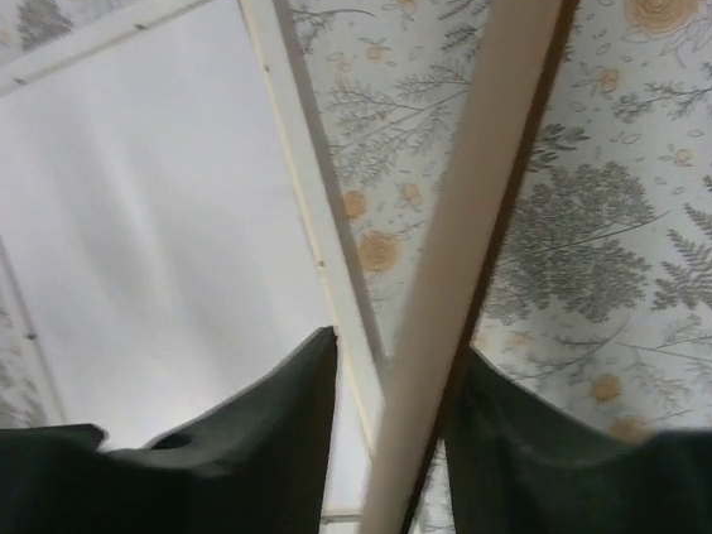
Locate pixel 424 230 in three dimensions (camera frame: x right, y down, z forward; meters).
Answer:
(0.050, -0.026, 0.388)

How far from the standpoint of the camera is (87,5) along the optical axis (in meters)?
0.45

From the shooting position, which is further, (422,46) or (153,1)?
(153,1)

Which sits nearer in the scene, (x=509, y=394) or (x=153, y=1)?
(x=509, y=394)

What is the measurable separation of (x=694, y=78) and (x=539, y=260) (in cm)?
14.2

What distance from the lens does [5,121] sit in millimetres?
484

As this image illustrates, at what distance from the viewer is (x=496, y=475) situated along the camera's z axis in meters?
0.08

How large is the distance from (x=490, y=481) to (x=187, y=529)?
2.02 inches

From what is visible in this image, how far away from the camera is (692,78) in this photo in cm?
30.9

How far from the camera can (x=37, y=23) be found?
46.7cm

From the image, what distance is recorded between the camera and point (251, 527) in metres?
0.07

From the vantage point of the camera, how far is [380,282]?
16.09 inches

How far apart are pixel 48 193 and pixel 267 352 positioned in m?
0.24

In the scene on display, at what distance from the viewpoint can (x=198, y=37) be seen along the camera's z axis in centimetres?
40.4

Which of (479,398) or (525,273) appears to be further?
(525,273)

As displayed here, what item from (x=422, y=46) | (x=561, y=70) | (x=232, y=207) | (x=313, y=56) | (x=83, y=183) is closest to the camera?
(x=561, y=70)

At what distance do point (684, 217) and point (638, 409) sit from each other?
5.30 inches

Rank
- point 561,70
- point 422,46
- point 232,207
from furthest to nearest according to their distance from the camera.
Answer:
point 232,207, point 422,46, point 561,70

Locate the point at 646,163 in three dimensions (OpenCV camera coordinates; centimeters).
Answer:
(18.1, -6.4, 32.7)

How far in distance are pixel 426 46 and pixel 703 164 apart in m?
0.19

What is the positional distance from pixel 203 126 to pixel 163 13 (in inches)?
3.32

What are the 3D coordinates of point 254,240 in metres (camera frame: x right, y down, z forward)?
(-0.080, -0.021, 0.439)

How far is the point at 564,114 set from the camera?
0.34 meters
